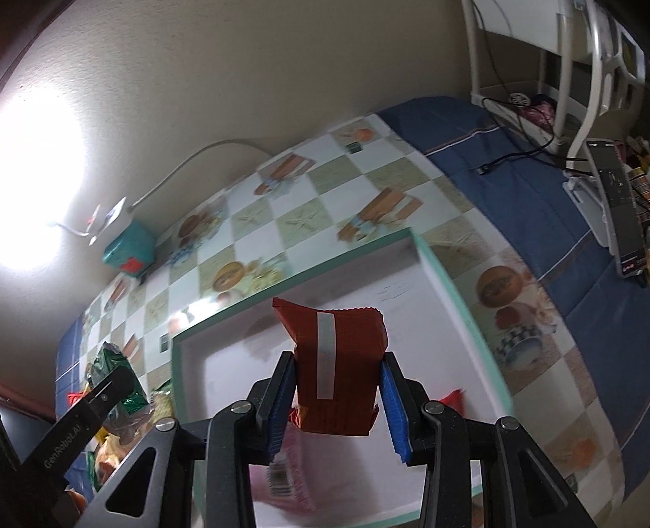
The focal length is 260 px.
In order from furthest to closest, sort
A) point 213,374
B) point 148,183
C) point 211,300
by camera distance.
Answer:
point 148,183 → point 211,300 → point 213,374

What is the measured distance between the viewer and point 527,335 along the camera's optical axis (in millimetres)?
169

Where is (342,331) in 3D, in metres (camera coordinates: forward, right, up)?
(0.113, 0.008, -0.030)

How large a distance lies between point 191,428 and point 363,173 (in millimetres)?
328

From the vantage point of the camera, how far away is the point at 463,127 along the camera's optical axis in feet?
1.085

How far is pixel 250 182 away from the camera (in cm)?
39.7

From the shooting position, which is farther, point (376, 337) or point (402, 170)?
point (402, 170)

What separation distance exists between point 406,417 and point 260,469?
15.3 cm

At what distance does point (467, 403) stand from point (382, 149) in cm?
33.1

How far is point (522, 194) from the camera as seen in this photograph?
241 mm

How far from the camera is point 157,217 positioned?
411 mm

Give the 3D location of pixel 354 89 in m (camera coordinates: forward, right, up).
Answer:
(0.375, 0.047, 0.303)

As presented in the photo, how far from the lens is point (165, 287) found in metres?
0.352

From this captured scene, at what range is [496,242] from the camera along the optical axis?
0.223 metres

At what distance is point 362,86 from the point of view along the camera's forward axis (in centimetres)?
37.3

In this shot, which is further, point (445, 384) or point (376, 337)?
point (445, 384)

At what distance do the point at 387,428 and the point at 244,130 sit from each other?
440 mm

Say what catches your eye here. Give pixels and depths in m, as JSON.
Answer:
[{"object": "red packet", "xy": [334, 356], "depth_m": 0.106}]
